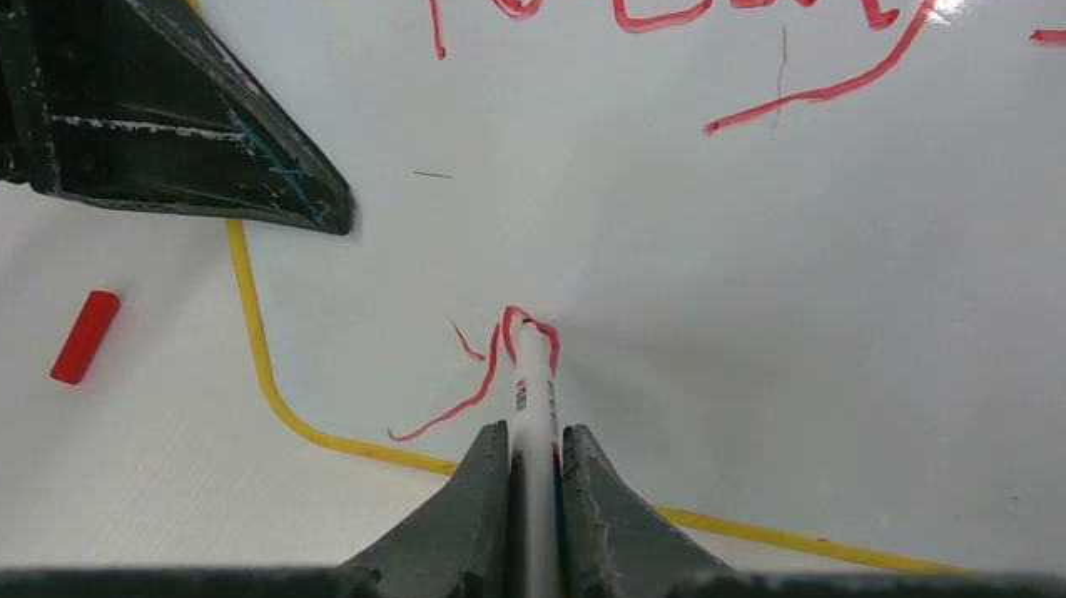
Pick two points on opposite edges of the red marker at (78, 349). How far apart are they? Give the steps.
Actual size ≈ 4.3 cm
Opposite edges: (63, 381), (107, 293)
Size in pixels = √((107 - 63)² + (381 - 293)²) = 98 px
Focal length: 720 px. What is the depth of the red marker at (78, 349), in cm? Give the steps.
Distance from the camera = focal length × actual size / size in pixels = 720 × 4.3 / 98 = 31.6 cm
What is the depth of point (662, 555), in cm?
8.2
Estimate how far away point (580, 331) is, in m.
0.219
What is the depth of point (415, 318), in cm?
23.2
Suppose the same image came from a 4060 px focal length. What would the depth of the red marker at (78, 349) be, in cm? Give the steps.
Distance from the camera = focal length × actual size / size in pixels = 4060 × 4.3 / 98 = 178.1 cm
